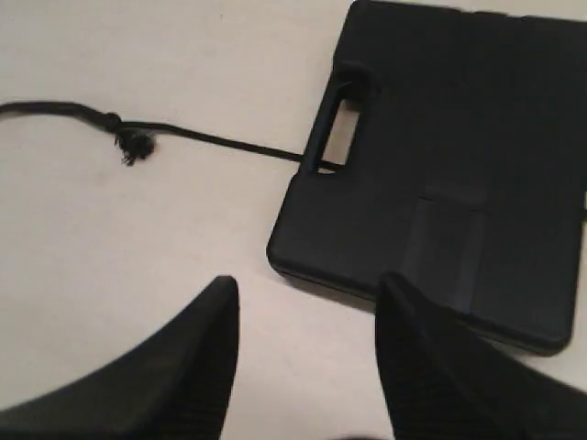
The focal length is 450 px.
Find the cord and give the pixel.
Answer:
[212,140]

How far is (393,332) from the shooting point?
0.331 feet

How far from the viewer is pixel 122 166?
0.468 meters

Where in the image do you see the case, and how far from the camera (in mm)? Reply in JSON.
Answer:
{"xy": [459, 138], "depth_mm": 351}

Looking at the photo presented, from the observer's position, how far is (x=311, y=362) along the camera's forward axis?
14.12 inches

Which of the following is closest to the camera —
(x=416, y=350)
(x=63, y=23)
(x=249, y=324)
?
(x=416, y=350)

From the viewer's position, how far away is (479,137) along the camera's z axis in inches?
13.72

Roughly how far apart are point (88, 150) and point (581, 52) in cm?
46.7

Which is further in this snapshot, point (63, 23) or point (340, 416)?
point (63, 23)

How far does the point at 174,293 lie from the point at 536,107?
33.2 centimetres

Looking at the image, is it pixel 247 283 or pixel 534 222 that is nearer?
pixel 534 222

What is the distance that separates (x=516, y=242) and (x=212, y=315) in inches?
10.87

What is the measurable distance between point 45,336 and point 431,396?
1.365 ft

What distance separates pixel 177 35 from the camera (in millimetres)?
540

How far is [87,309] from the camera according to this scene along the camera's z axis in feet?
1.338

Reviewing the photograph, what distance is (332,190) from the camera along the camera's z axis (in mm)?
348

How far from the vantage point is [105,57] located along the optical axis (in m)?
0.543

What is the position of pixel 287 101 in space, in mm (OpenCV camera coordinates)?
(-5, -105, 470)

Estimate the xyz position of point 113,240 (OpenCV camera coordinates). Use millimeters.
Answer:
(-170, 36, 432)
